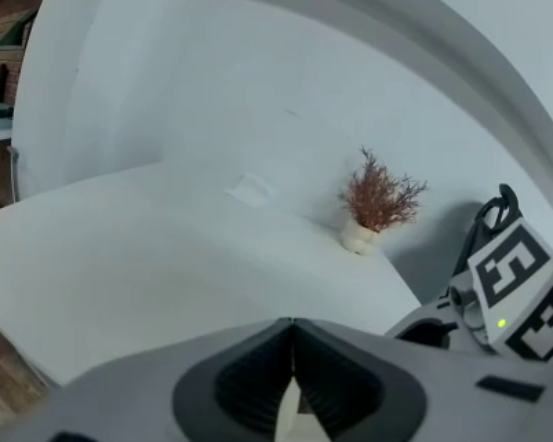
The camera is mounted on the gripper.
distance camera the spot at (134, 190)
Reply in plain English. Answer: From the lens, the spot at (134, 190) is about 39.8 centimetres away.
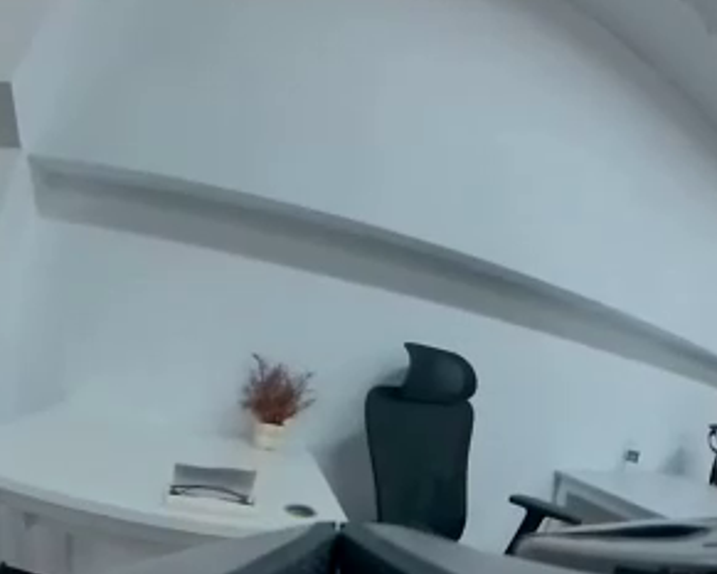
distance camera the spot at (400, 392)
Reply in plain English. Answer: From the lens, the spot at (400, 392) is about 104.8 centimetres away.
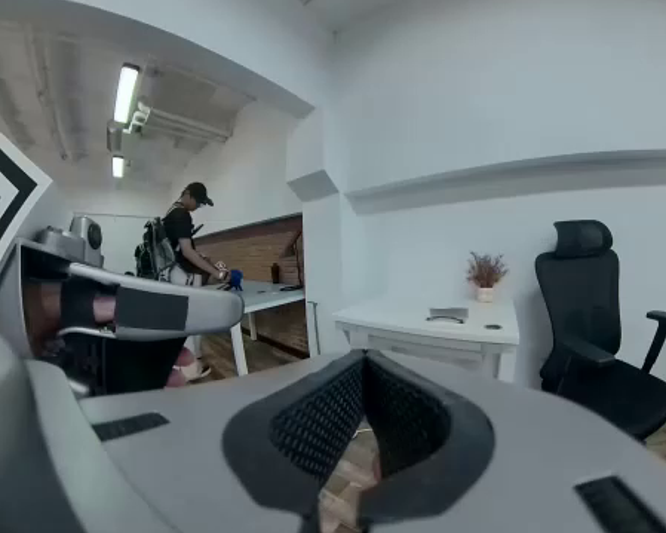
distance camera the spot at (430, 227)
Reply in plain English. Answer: From the lens, the spot at (430, 227) is about 126.4 centimetres away.
